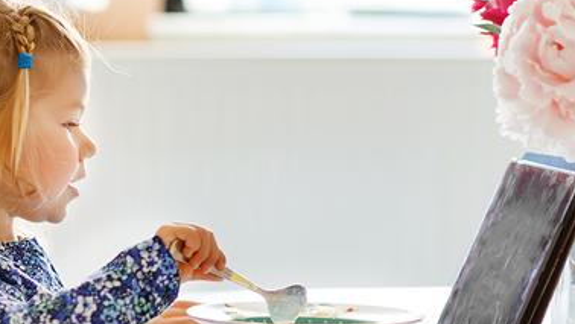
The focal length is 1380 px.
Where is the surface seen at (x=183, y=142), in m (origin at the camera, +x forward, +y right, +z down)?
(2.84, -0.21, -0.04)

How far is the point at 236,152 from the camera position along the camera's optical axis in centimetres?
287

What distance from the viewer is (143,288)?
1.23 meters

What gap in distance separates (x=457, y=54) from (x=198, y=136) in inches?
23.4

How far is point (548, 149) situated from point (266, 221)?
1.78 metres

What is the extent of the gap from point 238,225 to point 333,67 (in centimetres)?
39

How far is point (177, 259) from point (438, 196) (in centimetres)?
176

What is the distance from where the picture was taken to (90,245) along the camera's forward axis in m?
2.79

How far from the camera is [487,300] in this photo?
125 cm

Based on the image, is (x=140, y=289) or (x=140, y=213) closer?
(x=140, y=289)

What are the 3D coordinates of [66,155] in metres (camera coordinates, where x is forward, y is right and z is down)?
(1.42, -0.23, -0.01)

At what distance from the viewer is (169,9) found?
3185 mm

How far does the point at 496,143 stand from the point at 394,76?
0.27 metres

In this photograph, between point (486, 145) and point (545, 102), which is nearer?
point (545, 102)

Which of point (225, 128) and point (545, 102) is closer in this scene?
point (545, 102)

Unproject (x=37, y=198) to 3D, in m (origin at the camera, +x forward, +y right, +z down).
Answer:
(1.43, -0.26, 0.04)

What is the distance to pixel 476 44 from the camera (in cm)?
311

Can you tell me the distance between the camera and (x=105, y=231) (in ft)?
9.19

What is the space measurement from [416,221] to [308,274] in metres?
0.26

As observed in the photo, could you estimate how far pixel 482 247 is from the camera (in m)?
1.31

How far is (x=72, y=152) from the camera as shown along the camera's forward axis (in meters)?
1.42
